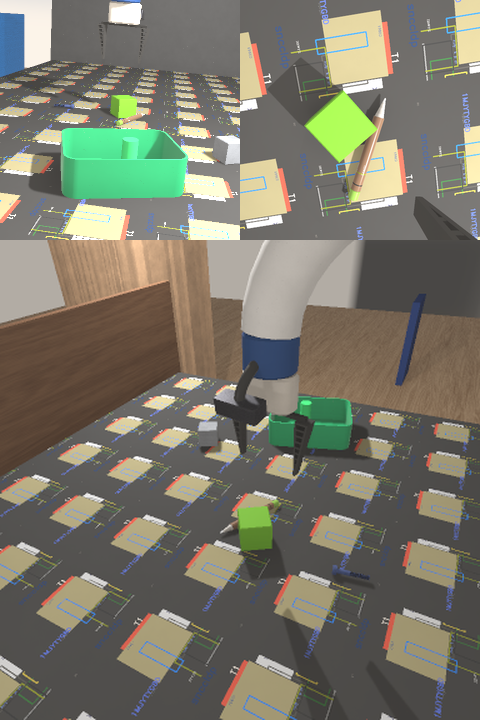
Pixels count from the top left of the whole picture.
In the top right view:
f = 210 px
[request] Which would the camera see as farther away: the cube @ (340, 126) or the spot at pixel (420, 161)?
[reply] the spot at pixel (420, 161)
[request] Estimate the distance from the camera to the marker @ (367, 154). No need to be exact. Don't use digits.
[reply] twenty-six centimetres
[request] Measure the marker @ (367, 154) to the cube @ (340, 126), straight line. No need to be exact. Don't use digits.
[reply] seven centimetres
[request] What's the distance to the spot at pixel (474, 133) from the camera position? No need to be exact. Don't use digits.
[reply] twenty-eight centimetres
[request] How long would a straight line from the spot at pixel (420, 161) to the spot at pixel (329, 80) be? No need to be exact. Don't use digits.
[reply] sixteen centimetres
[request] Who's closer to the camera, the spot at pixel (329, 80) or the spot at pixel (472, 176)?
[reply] the spot at pixel (329, 80)
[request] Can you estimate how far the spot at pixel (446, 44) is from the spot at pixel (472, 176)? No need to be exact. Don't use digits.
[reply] seventeen centimetres
